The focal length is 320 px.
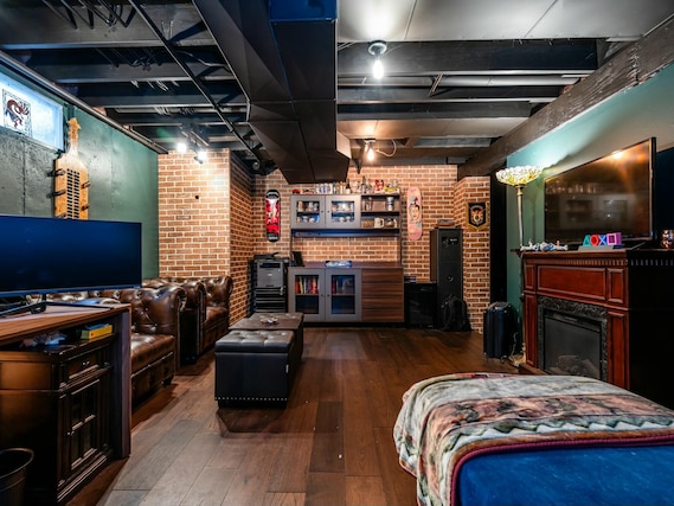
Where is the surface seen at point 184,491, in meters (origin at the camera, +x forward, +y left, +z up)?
(1.63, 0.78, -1.21)

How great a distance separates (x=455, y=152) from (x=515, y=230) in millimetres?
1642

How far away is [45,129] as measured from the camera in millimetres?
2887

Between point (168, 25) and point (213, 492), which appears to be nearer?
point (213, 492)

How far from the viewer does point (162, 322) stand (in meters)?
3.10

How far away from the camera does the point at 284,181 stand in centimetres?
598

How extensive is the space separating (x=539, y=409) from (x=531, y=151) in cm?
362

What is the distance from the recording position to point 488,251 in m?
5.37

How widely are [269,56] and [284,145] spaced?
152cm

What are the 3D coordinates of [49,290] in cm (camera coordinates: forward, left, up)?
(174, 158, -21)

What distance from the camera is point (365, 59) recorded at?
8.98ft

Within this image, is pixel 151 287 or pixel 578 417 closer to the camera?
pixel 578 417

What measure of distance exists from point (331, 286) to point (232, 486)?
3841 mm

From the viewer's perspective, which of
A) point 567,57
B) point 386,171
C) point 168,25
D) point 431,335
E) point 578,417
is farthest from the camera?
point 386,171

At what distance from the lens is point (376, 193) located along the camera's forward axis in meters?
5.60

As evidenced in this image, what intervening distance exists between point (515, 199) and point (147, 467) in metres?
4.77

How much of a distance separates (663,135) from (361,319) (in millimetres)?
4045

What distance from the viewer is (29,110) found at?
2.72 m

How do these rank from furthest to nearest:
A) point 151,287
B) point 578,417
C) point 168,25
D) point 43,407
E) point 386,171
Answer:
point 386,171 → point 151,287 → point 168,25 → point 43,407 → point 578,417

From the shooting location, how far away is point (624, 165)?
2390 millimetres

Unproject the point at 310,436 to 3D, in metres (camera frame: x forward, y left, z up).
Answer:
(2.16, 0.18, -1.22)

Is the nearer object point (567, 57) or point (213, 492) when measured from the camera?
point (213, 492)

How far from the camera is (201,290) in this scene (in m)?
3.70
